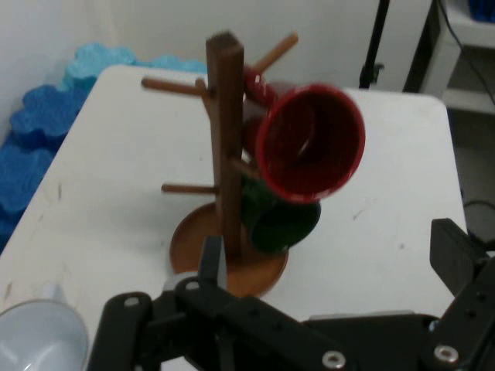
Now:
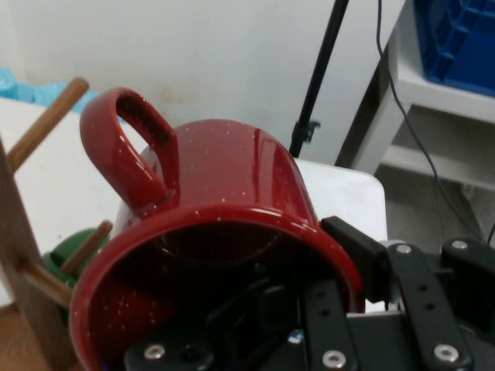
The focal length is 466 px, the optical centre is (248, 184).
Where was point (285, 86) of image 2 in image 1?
[346, 43]
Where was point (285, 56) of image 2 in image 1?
[344, 15]
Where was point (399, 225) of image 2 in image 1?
[461, 164]
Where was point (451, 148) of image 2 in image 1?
out of view
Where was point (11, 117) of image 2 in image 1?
hidden
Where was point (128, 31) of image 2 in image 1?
[206, 11]
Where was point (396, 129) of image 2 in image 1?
[451, 70]
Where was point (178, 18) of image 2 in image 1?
out of view
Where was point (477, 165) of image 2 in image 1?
out of view
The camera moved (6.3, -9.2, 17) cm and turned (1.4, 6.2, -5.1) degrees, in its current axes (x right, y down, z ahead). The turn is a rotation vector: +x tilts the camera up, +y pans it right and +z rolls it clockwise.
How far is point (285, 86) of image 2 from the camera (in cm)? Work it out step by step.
Same point in image 1: (346, 43)
Lens distortion: small
Corrected for the turn = (346, 43) rotated by (-1.4, -6.2, 5.1) degrees = (305, 65)
Shift in y = 65 - 86 = -21 px
Pixels from centre = 65 - 184 = -119 px
Depth = (focal length * move down - pixels from centre * move ahead) / shift = (466 * (-9.2) - (-119) * 17) / (-21) = (-4287.2 - (-2023)) / (-21) = -2264.2 / (-21) = 107.8 cm
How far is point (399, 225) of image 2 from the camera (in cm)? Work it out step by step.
Same point in image 1: (461, 164)
Lens distortion: small
Corrected for the turn = (461, 164) rotated by (-1.4, -6.2, 5.1) degrees = (403, 192)
Shift in y = 192 - 225 = -33 px
Pixels from centre = 192 - 184 = 8 px
Depth = (focal length * move down - pixels from centre * move ahead) / shift = (466 * (-9.2) - 8 * 17) / (-33) = (-4287.2 - 136) / (-33) = -4423.2 / (-33) = 134.0 cm
